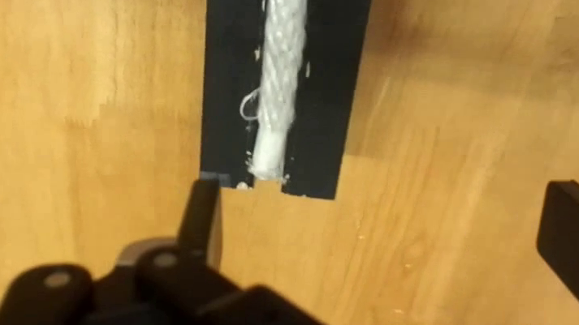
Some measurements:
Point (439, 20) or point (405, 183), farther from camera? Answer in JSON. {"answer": "point (405, 183)"}
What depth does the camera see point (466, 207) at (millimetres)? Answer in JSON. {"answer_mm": 356}
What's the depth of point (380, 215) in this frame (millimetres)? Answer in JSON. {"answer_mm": 366}
